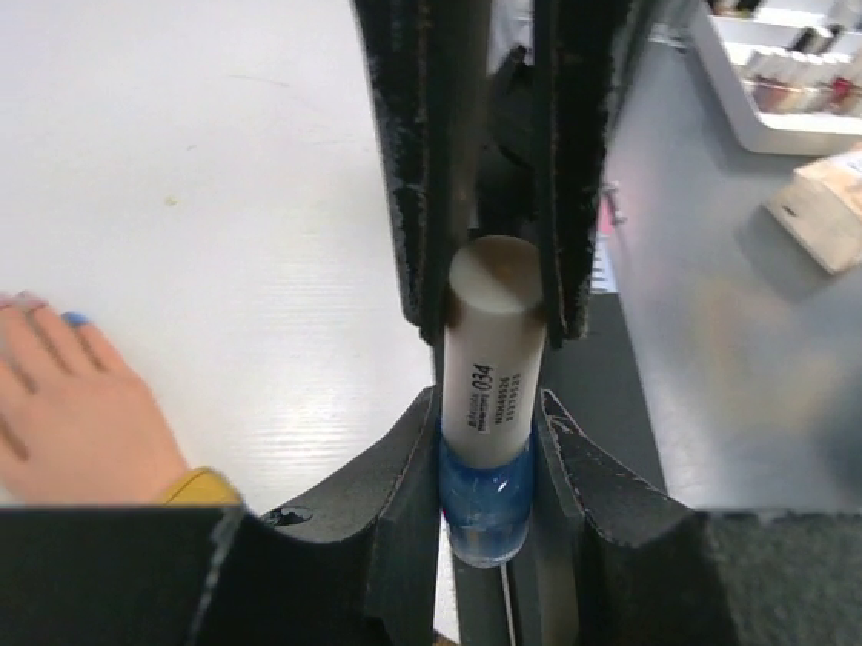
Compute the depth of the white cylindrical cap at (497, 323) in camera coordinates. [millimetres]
80 mm

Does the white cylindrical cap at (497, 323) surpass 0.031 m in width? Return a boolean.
false

